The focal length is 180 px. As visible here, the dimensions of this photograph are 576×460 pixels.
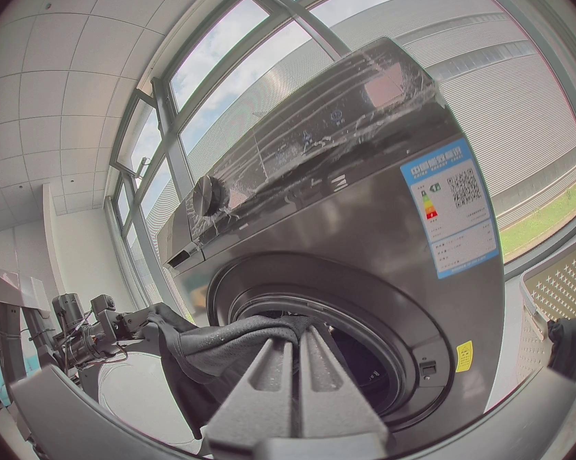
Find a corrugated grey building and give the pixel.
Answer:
(509, 103)

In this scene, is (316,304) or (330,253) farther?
(316,304)

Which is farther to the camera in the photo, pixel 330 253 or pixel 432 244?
pixel 330 253

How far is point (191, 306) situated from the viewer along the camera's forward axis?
1.266ft

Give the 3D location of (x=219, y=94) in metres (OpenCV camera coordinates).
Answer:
(-0.561, -1.105, 1.175)

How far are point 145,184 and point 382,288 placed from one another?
8.966 feet

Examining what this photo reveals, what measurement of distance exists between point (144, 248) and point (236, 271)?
2.76 m

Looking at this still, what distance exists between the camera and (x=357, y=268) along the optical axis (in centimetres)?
17.3

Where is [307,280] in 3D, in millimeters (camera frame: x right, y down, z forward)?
(24, 62, 214)

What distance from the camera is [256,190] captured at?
197mm

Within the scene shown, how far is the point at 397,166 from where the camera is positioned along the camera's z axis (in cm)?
13.2

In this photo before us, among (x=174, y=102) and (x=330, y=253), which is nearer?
(x=330, y=253)

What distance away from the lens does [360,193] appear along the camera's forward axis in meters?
0.15

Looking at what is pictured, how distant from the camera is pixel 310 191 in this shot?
174 mm

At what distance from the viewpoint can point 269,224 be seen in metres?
0.21

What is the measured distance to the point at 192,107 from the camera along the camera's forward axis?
127.7 centimetres

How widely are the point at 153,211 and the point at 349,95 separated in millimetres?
2653

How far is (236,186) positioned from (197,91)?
169.6 cm
